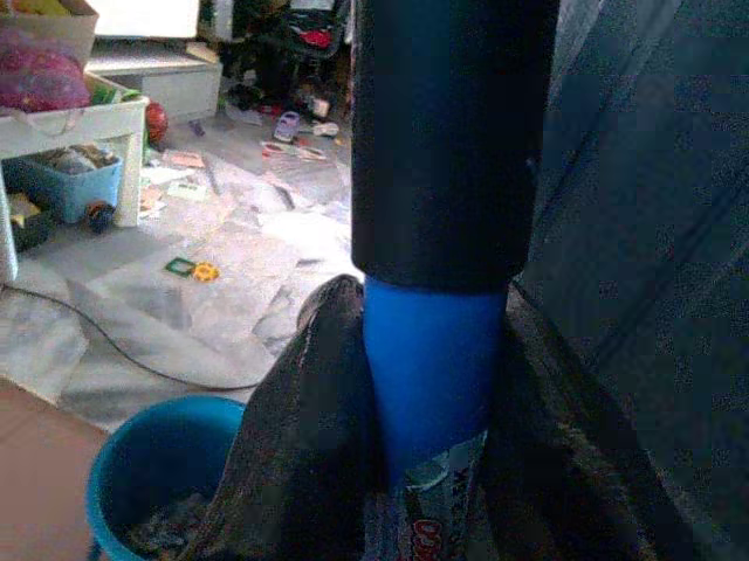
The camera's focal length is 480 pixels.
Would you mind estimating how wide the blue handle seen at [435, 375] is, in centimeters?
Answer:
1.7
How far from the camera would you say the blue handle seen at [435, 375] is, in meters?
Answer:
0.065
